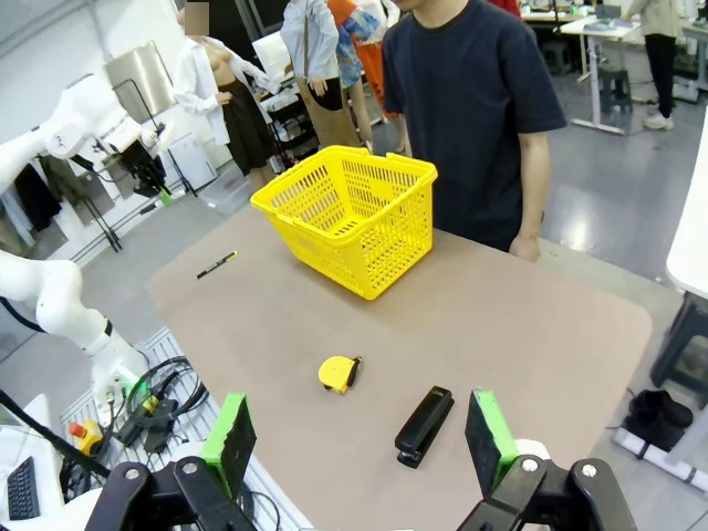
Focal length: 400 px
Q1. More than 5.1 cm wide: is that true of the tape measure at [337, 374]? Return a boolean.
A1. true

